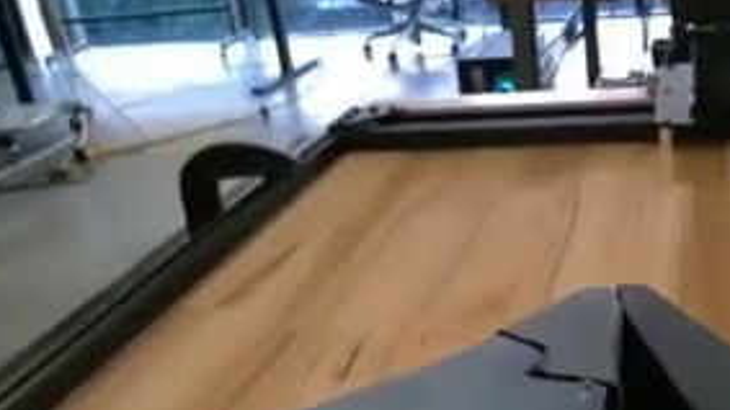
In this image, which is closer: point (x=114, y=235) or point (x=52, y=3)? Format: JSON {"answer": "point (x=114, y=235)"}
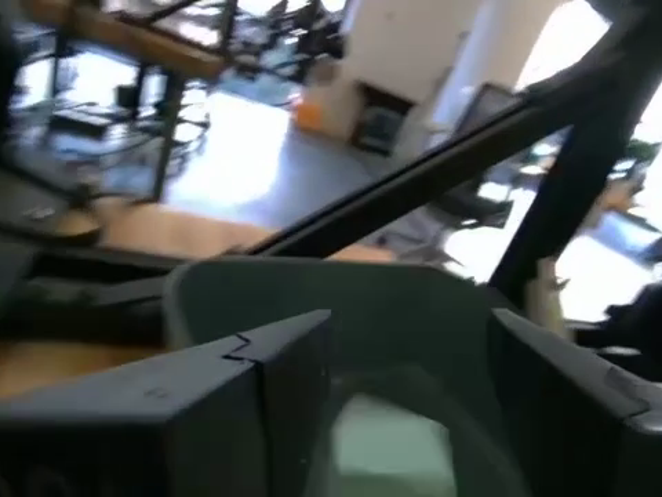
In this image, which is closer: point (x=373, y=37) or point (x=117, y=135)? Format: JSON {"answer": "point (x=117, y=135)"}
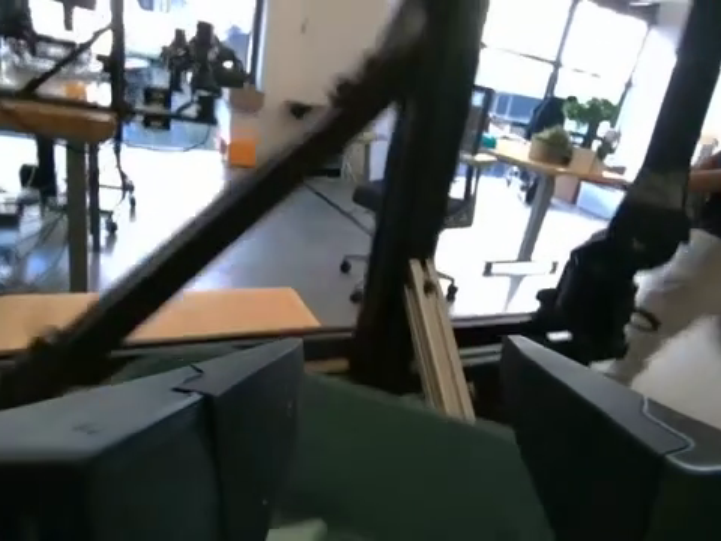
In this image, which is closer: point (x=259, y=319) or point (x=422, y=175)? Format: JSON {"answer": "point (x=422, y=175)"}
